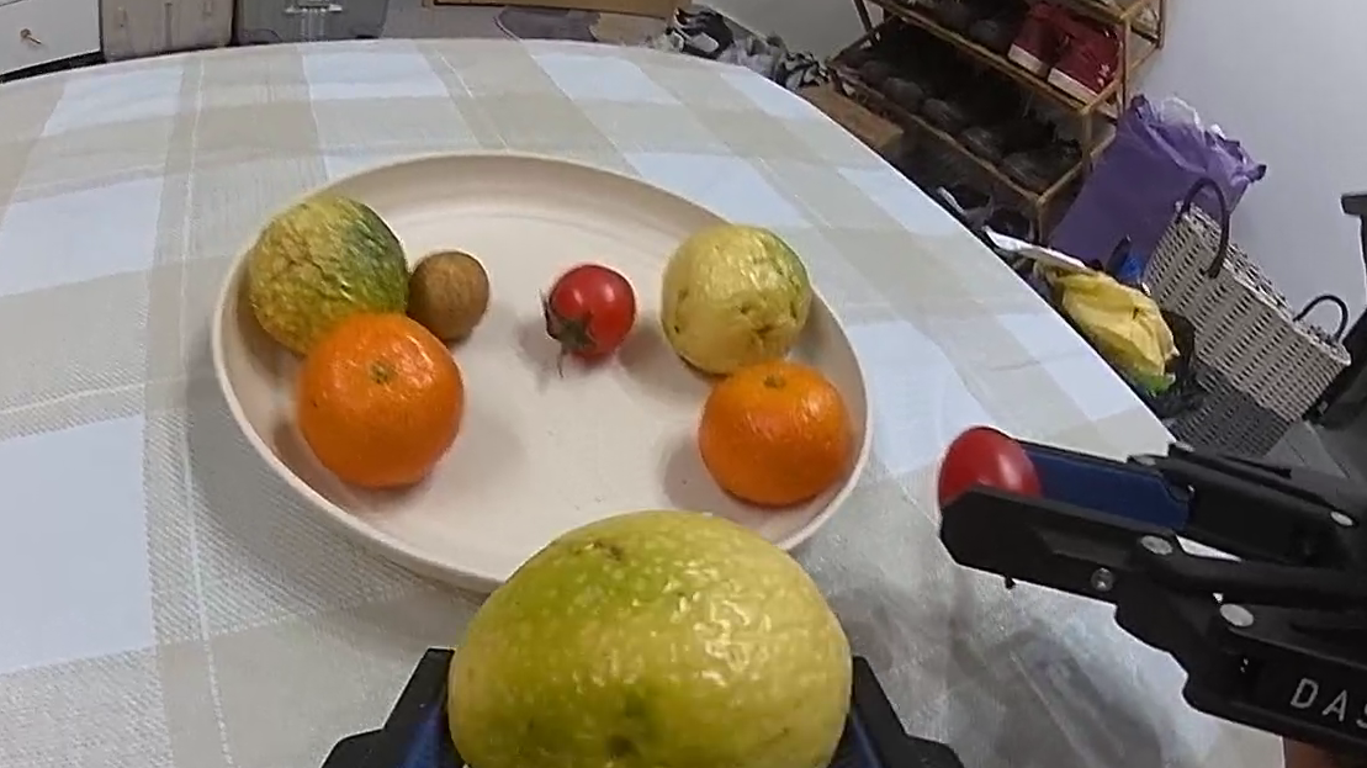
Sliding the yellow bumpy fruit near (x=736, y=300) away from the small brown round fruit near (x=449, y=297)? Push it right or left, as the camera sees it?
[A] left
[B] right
[B] right

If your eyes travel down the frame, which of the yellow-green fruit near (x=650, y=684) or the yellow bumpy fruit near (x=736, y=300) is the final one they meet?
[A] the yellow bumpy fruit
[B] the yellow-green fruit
[B] the yellow-green fruit

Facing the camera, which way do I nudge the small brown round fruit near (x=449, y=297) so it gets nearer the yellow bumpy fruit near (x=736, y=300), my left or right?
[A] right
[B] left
[B] left

